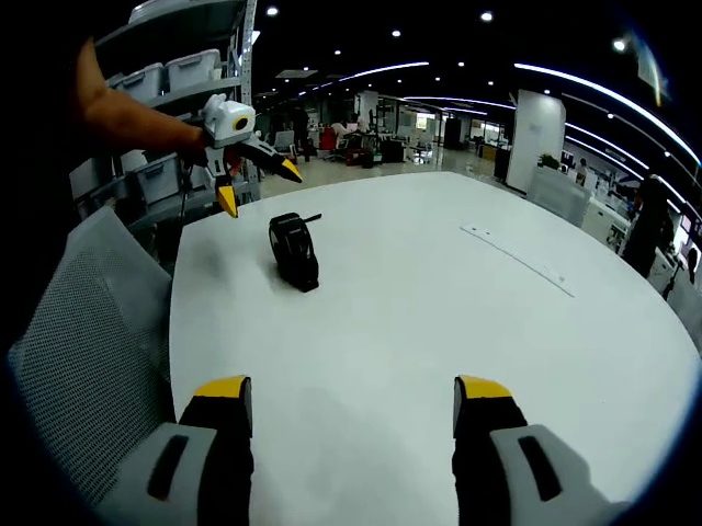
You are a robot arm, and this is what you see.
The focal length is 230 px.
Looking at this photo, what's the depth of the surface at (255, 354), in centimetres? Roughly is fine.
Roughly 22 cm.
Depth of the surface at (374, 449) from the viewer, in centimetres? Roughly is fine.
About 15 cm.
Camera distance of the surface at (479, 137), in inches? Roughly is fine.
The surface at (479, 137) sits about 182 in away.
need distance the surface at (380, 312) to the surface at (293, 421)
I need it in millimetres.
The distance is about 160 mm.
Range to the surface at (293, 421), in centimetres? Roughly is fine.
The depth is 17 cm.
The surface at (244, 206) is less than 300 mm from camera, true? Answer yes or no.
no
